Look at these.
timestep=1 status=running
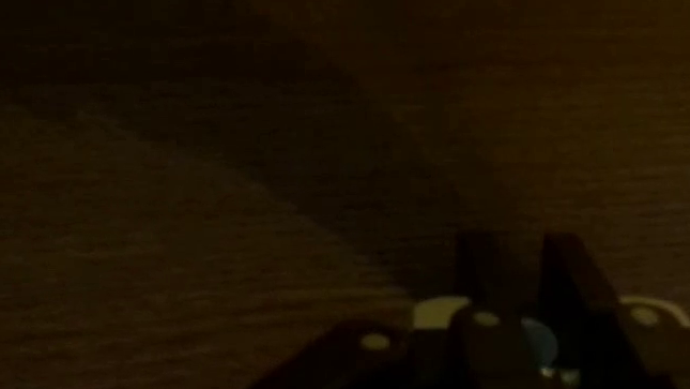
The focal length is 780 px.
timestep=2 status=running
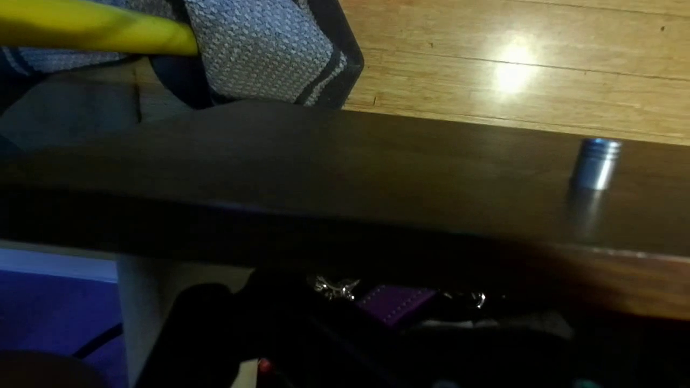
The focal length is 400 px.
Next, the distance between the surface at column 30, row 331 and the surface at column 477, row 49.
approx 1.262 metres
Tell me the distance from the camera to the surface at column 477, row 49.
I'd estimate 0.942 metres.
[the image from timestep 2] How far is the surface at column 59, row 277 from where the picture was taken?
Depth: 1.143 metres.
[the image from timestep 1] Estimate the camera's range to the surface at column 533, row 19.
The depth is 0.231 metres.
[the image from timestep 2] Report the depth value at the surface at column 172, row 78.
I'd estimate 0.982 metres.
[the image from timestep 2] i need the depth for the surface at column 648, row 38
The depth is 0.911 metres.
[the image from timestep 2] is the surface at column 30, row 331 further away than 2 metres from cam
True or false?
False.
